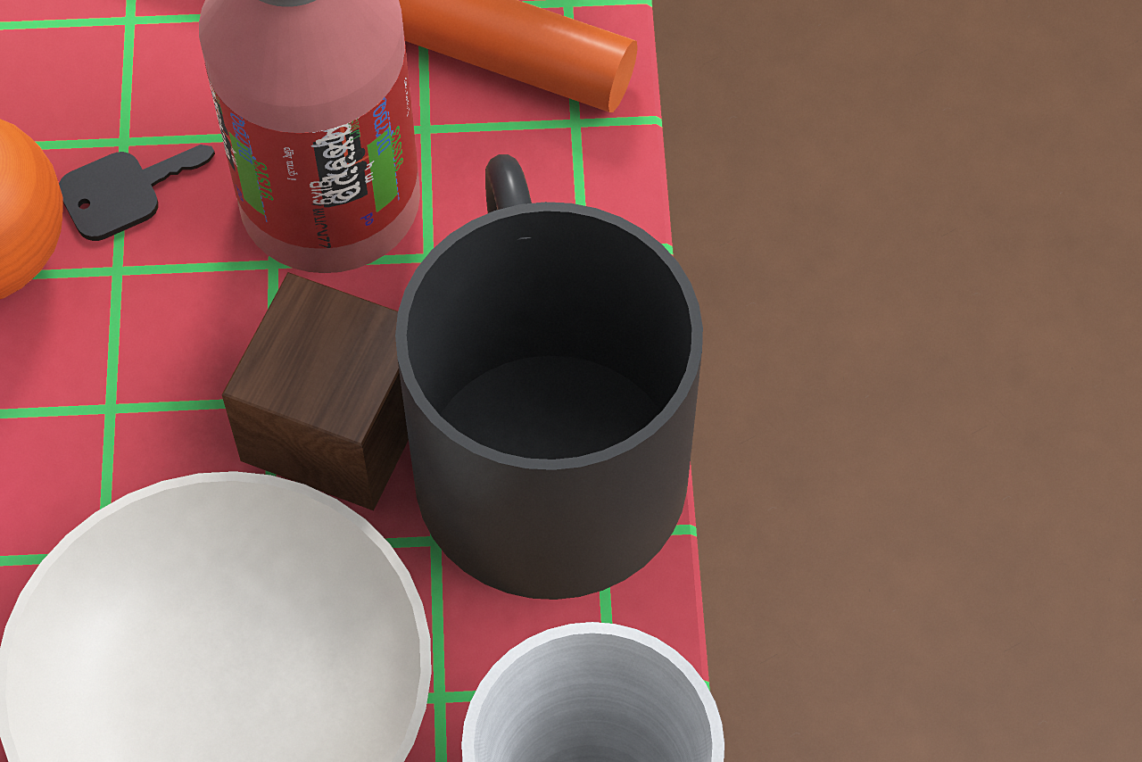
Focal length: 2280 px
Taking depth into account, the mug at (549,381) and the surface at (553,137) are 9 centimetres apart.
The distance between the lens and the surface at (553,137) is 75 centimetres.
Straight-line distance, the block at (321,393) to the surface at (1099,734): 111 centimetres.
